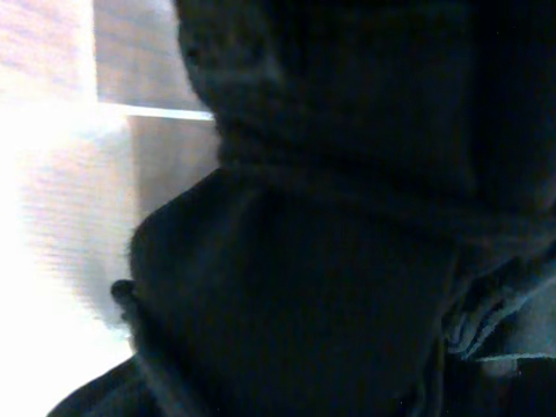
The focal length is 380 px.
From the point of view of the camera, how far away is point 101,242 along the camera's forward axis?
184 millimetres

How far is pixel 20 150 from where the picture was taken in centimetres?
17.0

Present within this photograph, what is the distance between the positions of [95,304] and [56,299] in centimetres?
1.7

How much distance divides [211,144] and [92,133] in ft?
0.17

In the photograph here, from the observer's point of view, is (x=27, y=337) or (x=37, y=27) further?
(x=27, y=337)

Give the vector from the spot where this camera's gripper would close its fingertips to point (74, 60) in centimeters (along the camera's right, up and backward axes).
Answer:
(-9.4, 9.6, -7.2)

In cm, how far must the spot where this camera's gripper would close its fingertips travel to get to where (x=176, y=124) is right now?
12.3

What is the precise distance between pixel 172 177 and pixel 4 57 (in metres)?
0.08

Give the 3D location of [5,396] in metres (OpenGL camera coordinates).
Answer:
(-0.129, -0.090, -0.190)

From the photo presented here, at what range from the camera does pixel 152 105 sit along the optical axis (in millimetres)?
175

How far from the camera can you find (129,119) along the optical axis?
6.89 inches

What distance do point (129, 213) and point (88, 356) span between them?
75 millimetres

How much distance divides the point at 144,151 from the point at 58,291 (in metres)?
0.08

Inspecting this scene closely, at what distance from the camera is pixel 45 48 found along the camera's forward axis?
16.4 cm

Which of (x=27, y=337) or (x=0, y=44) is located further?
(x=27, y=337)

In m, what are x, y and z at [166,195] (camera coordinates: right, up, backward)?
(-0.052, 0.006, -0.184)

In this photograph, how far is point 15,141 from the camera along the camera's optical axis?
0.17m

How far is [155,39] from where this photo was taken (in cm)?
16.9

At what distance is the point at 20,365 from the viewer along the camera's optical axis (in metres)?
0.19

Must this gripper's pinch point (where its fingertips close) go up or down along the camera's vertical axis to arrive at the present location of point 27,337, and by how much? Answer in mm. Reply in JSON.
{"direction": "down", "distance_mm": 27}

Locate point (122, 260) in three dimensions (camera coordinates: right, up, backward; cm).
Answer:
(-7.4, -2.5, -18.7)

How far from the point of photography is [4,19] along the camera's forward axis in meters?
0.16

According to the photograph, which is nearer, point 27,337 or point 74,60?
point 74,60

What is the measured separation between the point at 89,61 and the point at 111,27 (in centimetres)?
1.7
